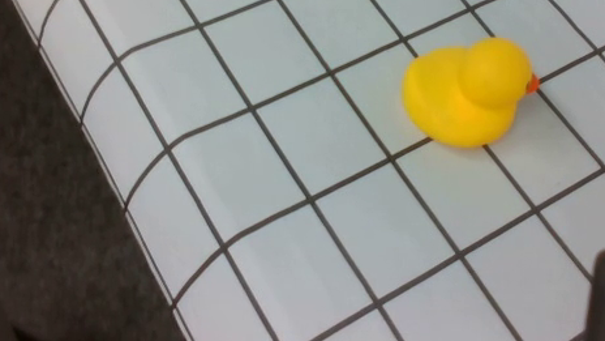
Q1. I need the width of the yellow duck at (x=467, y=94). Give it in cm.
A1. I'd put it at 5.8cm.

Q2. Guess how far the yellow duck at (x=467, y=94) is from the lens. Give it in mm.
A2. The yellow duck at (x=467, y=94) sits about 327mm away.

